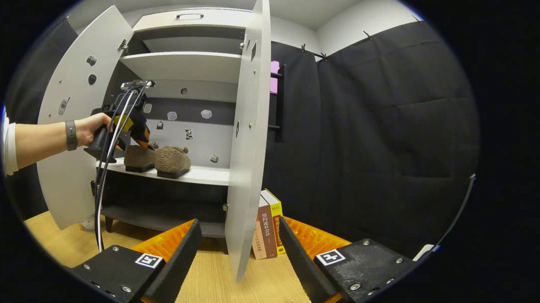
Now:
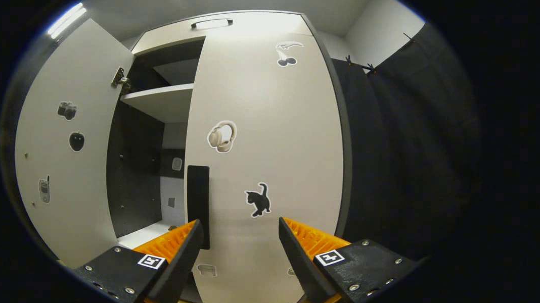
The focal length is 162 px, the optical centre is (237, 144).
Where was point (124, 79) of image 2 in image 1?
[125, 46]
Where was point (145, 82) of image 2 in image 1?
[136, 49]
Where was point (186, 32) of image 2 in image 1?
[172, 20]
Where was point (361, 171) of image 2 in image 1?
[294, 133]
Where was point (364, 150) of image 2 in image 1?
[299, 117]
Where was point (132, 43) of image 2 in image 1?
[132, 20]
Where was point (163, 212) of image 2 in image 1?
hidden
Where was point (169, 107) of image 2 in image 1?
[151, 67]
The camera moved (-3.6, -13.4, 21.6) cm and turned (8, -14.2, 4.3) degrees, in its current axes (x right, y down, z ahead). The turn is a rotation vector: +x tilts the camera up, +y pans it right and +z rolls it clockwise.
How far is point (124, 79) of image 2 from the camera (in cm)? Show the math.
In image 1: (125, 46)
Lens distortion: too large to triangulate
Depth ≈ 32.2 cm
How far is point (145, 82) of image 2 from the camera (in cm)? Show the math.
In image 1: (136, 49)
Lens distortion: too large to triangulate
Depth ≈ 42.9 cm
